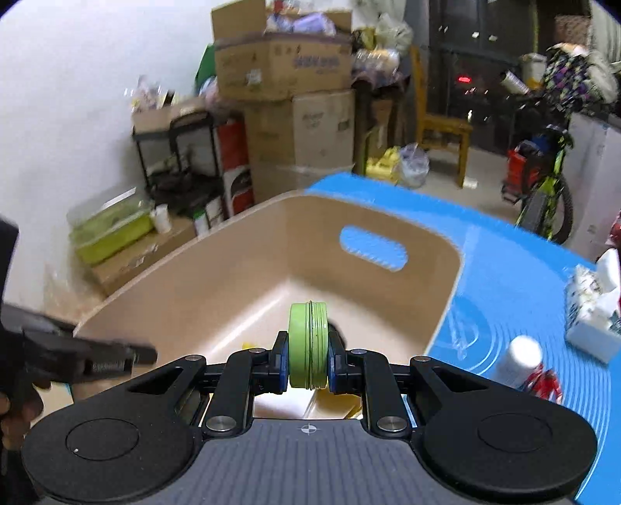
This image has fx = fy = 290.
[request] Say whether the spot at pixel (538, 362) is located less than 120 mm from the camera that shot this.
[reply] No.
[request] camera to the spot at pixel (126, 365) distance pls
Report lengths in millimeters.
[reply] The spot at pixel (126, 365) sits about 166 mm away.
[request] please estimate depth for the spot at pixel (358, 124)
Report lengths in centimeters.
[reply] The spot at pixel (358, 124) sits about 114.1 cm away.
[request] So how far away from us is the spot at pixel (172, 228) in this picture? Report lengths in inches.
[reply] Roughly 36.7 in.
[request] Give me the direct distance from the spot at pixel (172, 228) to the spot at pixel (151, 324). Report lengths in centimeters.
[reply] About 81.4 cm, straight-line.
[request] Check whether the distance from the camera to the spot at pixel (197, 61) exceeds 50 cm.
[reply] Yes.
